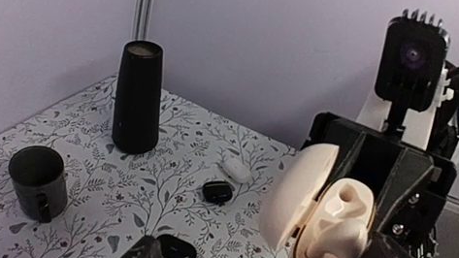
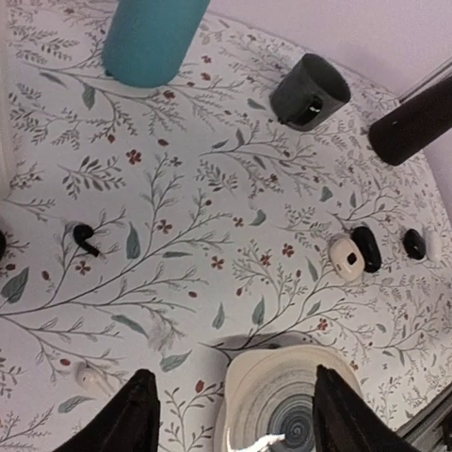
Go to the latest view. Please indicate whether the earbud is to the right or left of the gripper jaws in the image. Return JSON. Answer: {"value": "left"}
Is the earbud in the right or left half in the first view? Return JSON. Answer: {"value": "right"}
